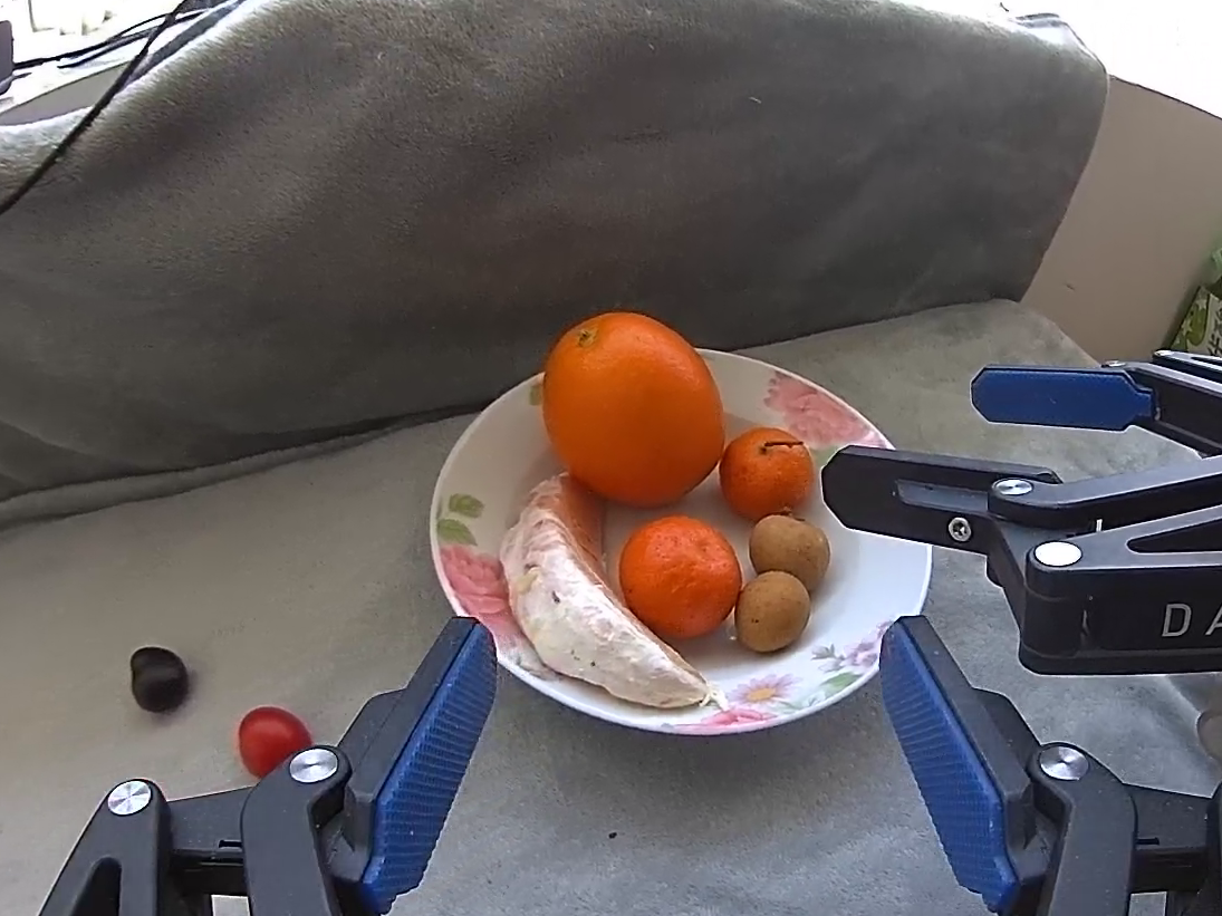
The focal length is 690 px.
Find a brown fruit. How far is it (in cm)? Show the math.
Pixel: (772, 610)
Edge pixels: (772, 571), (772, 652)
Apparent span = 652 - 571 = 81 px
Real span: about 2.7 cm
Distance = focal length * real span / apparent span = 690 * 2.7 / 81 = 23.0 cm
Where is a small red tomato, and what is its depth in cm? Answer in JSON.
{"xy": [270, 736], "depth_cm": 16.7}
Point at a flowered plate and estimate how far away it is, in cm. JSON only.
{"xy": [878, 580], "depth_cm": 23.3}
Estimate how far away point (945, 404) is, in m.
0.347
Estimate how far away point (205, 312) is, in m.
0.205
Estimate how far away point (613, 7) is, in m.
0.217
